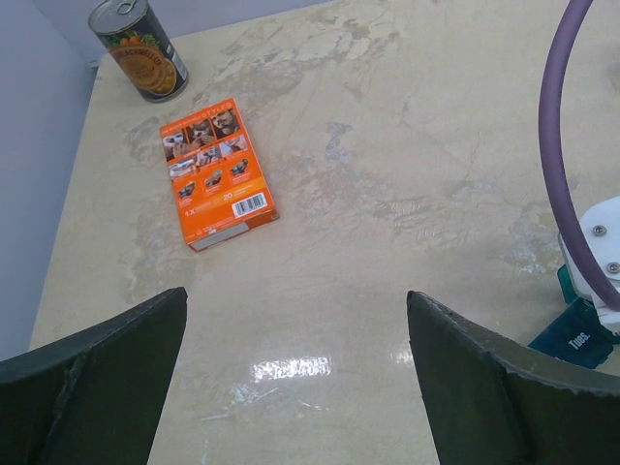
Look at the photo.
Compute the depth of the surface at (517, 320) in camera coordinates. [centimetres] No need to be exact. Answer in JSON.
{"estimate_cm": 32}
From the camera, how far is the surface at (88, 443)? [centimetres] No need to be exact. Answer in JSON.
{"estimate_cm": 8}
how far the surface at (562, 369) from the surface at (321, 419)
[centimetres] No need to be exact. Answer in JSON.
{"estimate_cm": 27}
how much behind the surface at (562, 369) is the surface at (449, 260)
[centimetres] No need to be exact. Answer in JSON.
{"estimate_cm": 28}
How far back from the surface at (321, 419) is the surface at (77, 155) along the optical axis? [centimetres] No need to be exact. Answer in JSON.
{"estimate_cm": 19}
